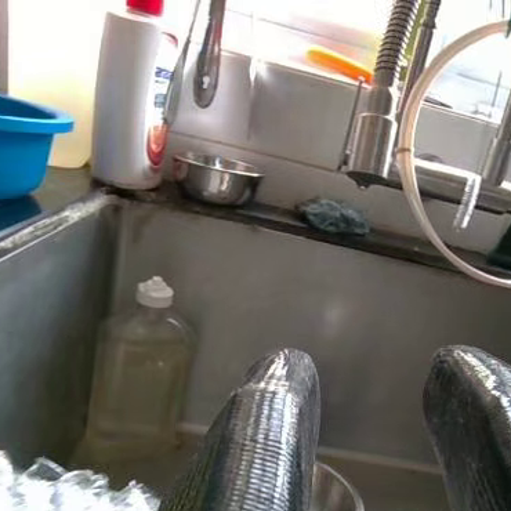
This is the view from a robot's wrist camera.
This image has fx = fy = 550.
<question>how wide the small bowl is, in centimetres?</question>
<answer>about 7.1 centimeters</answer>
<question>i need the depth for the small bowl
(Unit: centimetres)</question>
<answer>about 48.6 centimeters</answer>
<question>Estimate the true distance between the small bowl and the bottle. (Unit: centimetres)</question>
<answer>about 19.0 centimeters</answer>
